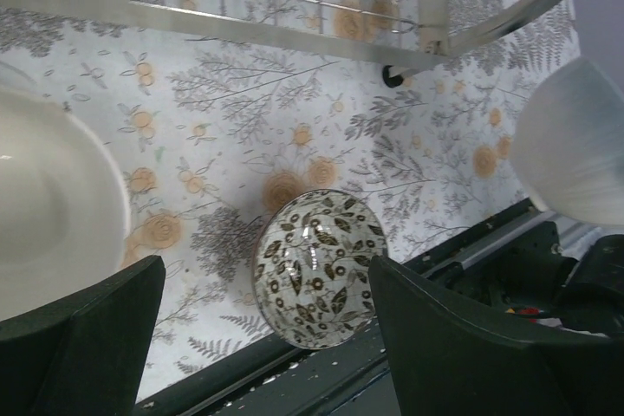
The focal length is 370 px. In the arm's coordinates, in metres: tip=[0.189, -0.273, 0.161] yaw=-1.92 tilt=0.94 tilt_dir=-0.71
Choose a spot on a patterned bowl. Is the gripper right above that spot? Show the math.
Patterned bowl: pixel (321, 238)
Where the gripper would land: (184, 233)
Offset right in the image: about 0.113 m
Offset up in the image: about -0.007 m
Image right, in the arm's axes = (cos(yaw), sin(yaw)) = (cos(-1.92), sin(-1.92)) = (-0.342, -0.940)
Image up, in the arm's axes = (-sin(yaw), cos(yaw)) = (0.940, -0.342)
Move = offset right * image right + offset up * image up = 0.113 * (-0.342, -0.940) + (-0.007) * (0.940, -0.342) = (-0.045, -0.104) m
Target = tip + move = (0.189, -0.273) + (-0.045, -0.104) = (0.144, -0.377) m
Length of the move = sqrt((-0.045)^2 + (-0.104)^2) = 0.113 m
Lined up (within 0.02 m)? 0.113 >= 0.02, so no
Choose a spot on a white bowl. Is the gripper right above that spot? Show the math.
White bowl: pixel (18, 204)
Where the gripper would land: (184, 233)
Offset right in the image: about -0.104 m
Offset up in the image: about 0.022 m
Image right, in the arm's axes = (cos(yaw), sin(yaw)) = (cos(-1.92), sin(-1.92)) = (-0.342, -0.940)
Image up, in the arm's axes = (-sin(yaw), cos(yaw)) = (0.940, -0.342)
Move = offset right * image right + offset up * image up = -0.104 * (-0.342, -0.940) + 0.022 * (0.940, -0.342) = (0.056, 0.090) m
Target = tip + move = (0.189, -0.273) + (0.056, 0.090) = (0.245, -0.183) m
Length of the move = sqrt(0.056^2 + 0.090^2) = 0.106 m
Lined up (within 0.02 m)? 0.106 >= 0.02, so no
